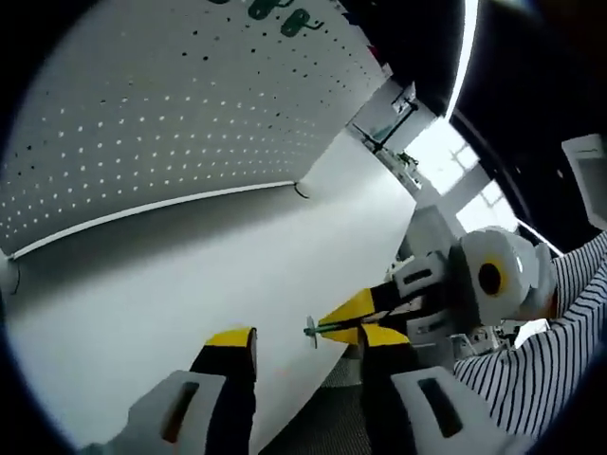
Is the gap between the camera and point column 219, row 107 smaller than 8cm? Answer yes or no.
No.

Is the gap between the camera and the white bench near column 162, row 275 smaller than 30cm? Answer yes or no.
Yes.

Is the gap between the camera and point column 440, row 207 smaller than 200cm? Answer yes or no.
No.

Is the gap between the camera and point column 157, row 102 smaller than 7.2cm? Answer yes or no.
No.

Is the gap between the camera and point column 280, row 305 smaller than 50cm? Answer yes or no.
Yes.

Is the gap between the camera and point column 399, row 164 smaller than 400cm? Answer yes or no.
Yes.

